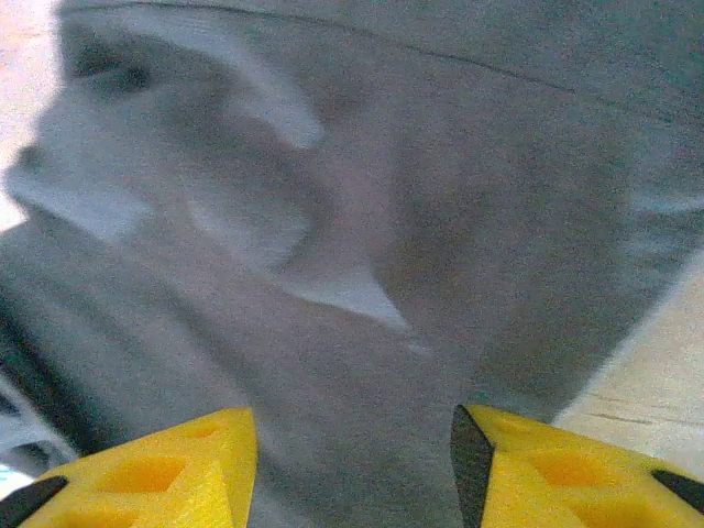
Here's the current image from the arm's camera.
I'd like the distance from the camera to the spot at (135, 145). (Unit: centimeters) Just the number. 13.5
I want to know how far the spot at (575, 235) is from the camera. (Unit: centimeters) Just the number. 7.2
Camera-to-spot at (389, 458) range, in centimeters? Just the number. 12.9
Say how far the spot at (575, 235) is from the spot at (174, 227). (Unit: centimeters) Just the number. 11.8
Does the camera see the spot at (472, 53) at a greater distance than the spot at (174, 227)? no
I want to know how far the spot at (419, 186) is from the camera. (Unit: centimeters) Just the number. 8.5
